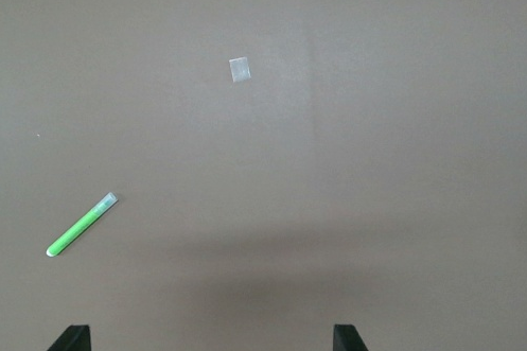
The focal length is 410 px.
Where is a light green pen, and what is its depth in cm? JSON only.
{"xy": [106, 203], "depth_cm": 58.3}
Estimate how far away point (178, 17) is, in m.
0.55
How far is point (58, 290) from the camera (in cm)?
60.7
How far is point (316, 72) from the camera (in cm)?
54.0
